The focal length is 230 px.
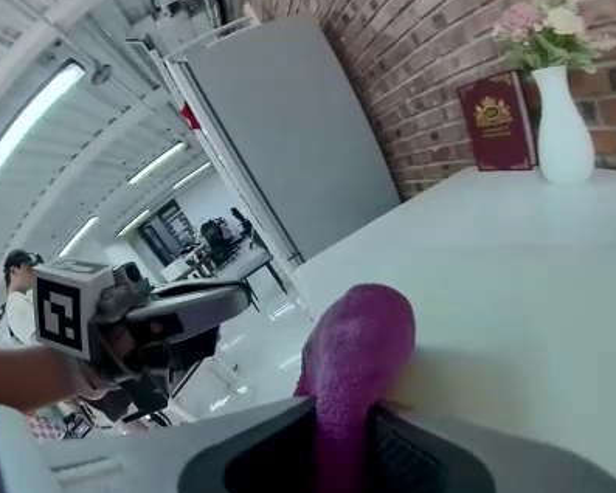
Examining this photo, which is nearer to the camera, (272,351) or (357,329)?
(357,329)

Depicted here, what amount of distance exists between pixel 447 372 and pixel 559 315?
11.6 cm

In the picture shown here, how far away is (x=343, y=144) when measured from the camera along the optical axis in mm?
863

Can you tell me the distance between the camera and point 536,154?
0.369m

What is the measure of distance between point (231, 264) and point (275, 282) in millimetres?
1977

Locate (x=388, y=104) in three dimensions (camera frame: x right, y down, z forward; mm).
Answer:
(280, -536, 788)

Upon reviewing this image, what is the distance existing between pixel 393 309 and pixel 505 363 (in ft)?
0.420

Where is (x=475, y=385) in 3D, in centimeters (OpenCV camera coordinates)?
(12.7, 10.5, 13.2)

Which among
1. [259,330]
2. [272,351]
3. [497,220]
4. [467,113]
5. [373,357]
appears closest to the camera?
[373,357]

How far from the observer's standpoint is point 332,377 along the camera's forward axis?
3.44 inches

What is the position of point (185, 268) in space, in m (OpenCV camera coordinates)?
(-1.916, 0.310, 3.522)

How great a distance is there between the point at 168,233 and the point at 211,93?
433.3cm

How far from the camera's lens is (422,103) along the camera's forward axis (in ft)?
2.094

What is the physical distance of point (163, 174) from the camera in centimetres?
412.3

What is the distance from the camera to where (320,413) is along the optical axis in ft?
0.260

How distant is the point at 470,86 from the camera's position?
41.7 centimetres

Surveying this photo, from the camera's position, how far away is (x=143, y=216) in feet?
13.646

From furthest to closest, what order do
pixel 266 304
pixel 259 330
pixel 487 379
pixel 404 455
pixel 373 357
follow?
1. pixel 266 304
2. pixel 259 330
3. pixel 487 379
4. pixel 373 357
5. pixel 404 455

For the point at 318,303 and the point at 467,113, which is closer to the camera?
the point at 318,303

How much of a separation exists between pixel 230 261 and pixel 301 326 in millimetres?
3267

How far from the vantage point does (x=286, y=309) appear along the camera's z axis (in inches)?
93.96

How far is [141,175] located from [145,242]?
125.5 cm

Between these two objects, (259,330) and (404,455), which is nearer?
(404,455)
